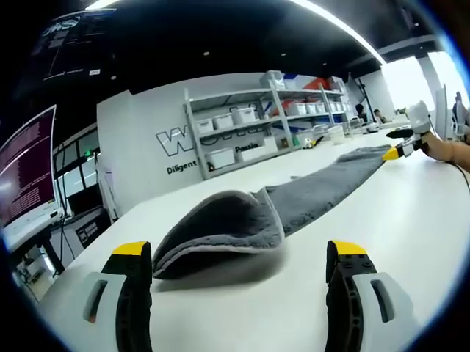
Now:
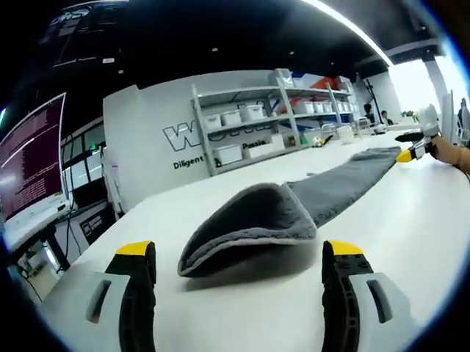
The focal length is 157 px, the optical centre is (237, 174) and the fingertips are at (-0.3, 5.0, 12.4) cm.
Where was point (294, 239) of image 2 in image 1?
[252, 248]
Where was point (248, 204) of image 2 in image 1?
[213, 212]
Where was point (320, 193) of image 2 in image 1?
[299, 198]
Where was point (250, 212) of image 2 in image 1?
[215, 219]
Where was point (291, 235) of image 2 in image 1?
[250, 244]
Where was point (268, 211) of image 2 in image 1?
[239, 217]
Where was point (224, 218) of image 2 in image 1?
[191, 224]
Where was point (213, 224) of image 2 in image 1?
[182, 229]
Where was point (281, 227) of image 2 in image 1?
[248, 234]
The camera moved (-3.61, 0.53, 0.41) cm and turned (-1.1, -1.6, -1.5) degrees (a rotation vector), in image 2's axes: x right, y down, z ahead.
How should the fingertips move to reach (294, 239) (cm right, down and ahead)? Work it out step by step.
In image 1: (252, 248)
Lens distortion: too large to triangulate
Depth: about 13.0 cm
Right of the camera: about 5.2 cm
Down from the camera: about 6.0 cm
Offset = (right, down, depth) - fingertips = (5.2, 6.0, 13.0) - (-0.3, 5.0, 12.4) = (5.5, 1.0, 0.6) cm
If I closed now, would that point be between the fingertips? no
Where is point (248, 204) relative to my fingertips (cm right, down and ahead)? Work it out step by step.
In image 1: (213, 212)
Lens distortion: small
Without the rotation = (213, 212) rotated by (1.1, 1.6, 1.5) degrees = (217, 208)
Parallax in x = 217 - 248 = -31 px
Pixels from centre = 217 - 237 = -20 px
Depth = (focal length * move right - pixels from centre * move ahead) / parallax = (157 * (-3.61) - (-20) * 0.41) / (-31) = (-566.77 - (-8.2)) / (-31) = -558.57 / (-31) = 18.0 cm
Right of the camera = (x - centre x) * depth / focal length = (248 - 237) * 18.0 / 157 = 1.3 cm
Down from the camera = (y - centre y) * depth / focal length = (204 - 174) * 18.0 / 157 = 3.4 cm
Offset = (right, down, depth) - fingertips = (1.3, 3.4, 18.0) - (-0.3, 5.0, 12.4) = (1.6, -1.6, 5.6) cm
If I closed now, would that point be between the fingertips? no
